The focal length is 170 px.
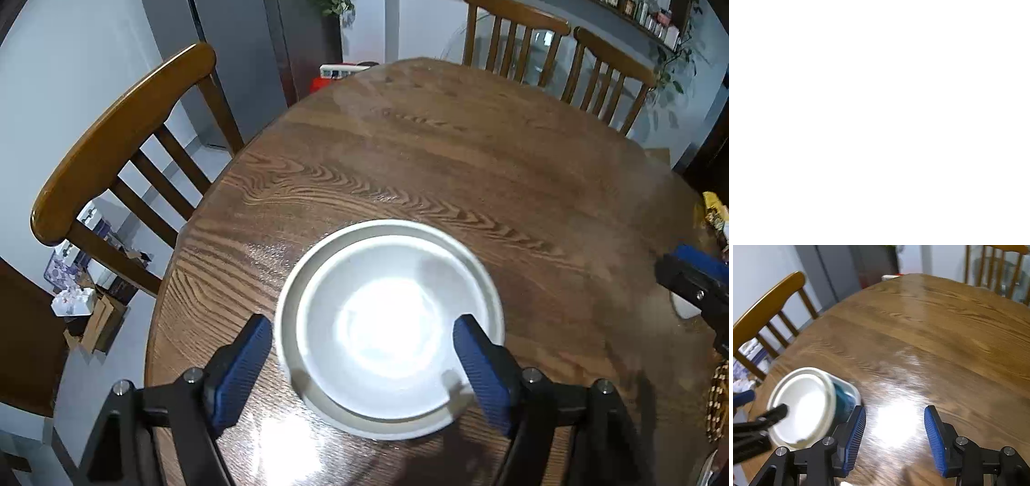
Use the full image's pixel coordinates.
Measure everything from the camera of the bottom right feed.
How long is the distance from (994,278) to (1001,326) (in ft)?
2.655

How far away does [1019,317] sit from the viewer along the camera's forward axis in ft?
1.033

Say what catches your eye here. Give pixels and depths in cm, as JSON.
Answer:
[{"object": "teal-lined dish", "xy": [843, 401], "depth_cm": 24.8}]

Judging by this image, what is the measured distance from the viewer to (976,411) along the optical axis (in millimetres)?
224

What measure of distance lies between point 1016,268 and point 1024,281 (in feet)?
0.768

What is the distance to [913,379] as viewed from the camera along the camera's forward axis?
0.930ft

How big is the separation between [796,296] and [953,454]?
1.896 metres

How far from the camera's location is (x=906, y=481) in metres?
0.189

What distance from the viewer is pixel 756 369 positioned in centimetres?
48.1

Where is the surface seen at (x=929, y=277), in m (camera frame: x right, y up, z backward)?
(0.161, 0.305, -0.495)

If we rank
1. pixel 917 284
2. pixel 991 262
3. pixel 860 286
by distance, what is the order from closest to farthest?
pixel 917 284
pixel 991 262
pixel 860 286

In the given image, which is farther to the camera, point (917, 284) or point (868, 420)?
point (917, 284)

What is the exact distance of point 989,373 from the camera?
25.5cm

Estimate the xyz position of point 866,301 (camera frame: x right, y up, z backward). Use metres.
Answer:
(-0.047, 0.191, -0.466)

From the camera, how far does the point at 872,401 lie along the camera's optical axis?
0.275 meters

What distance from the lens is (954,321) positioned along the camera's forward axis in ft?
1.137

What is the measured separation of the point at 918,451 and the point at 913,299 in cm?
37.6

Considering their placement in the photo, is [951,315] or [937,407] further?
[951,315]
